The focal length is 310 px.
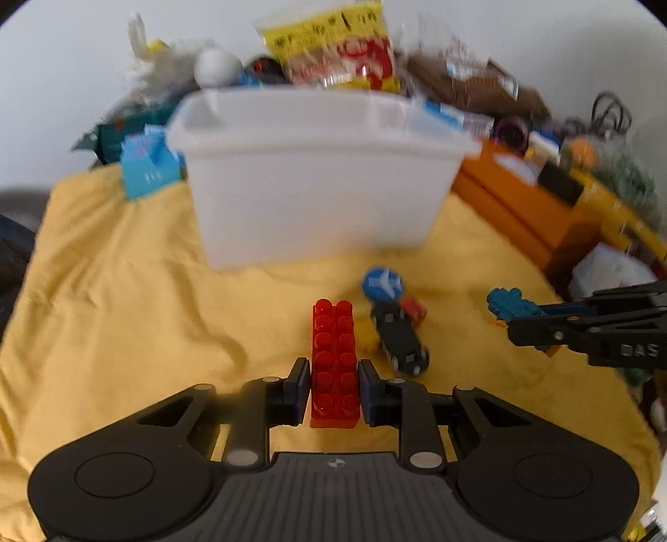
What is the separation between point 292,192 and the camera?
0.237m

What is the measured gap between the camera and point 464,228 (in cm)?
38.1

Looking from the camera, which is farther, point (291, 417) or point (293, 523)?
point (291, 417)

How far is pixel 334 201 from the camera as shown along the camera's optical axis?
0.843 feet

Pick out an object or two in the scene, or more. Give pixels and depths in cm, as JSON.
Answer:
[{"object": "yellow cloth", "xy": [126, 292], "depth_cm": 23.4}, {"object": "small red block", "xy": [415, 309], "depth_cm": 25.6}, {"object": "long red building brick", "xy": [336, 367], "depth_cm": 14.2}, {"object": "black toy car", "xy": [399, 338], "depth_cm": 22.8}, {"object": "white plastic bin", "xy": [317, 179], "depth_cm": 23.3}]

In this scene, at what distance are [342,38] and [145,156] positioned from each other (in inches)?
16.88

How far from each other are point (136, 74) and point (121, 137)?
11.8cm

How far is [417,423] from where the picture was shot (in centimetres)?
7.5

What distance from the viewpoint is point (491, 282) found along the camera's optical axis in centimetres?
31.2

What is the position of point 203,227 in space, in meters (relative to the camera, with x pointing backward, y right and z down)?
(-0.241, -0.109, -0.057)

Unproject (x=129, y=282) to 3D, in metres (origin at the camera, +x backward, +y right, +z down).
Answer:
(-0.242, -0.187, -0.013)

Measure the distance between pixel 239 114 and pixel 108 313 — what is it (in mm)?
258

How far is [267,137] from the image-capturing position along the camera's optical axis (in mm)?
187

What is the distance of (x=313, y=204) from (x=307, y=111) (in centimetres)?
16.7

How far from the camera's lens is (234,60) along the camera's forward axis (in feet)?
1.462

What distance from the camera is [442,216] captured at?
0.395m

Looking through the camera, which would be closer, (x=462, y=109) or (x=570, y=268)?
(x=570, y=268)

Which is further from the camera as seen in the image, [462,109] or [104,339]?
[462,109]
